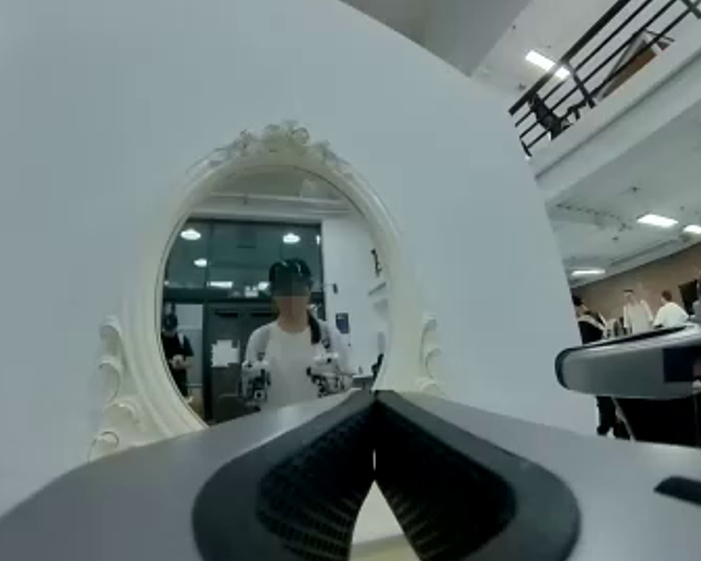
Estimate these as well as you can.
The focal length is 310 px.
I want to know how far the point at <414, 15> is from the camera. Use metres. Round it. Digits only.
3.41
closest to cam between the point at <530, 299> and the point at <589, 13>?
point at <530, 299>
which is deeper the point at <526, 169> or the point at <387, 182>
point at <526, 169>
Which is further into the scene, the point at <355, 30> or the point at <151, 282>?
point at <355, 30>
